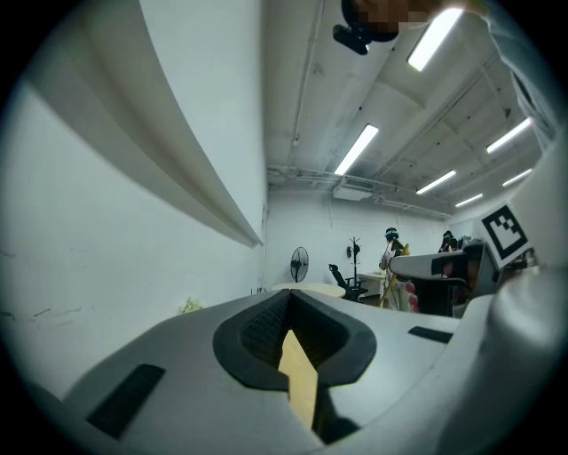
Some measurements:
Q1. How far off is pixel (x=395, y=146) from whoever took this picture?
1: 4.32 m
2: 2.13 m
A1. 2

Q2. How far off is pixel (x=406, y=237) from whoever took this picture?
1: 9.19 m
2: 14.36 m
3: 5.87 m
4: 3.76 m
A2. 4

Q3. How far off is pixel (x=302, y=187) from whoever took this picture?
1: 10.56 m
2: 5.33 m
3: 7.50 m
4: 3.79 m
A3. 4

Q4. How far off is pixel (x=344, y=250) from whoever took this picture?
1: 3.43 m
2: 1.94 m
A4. 1

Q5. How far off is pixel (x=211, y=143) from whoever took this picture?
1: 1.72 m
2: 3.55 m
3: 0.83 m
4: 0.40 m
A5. 4

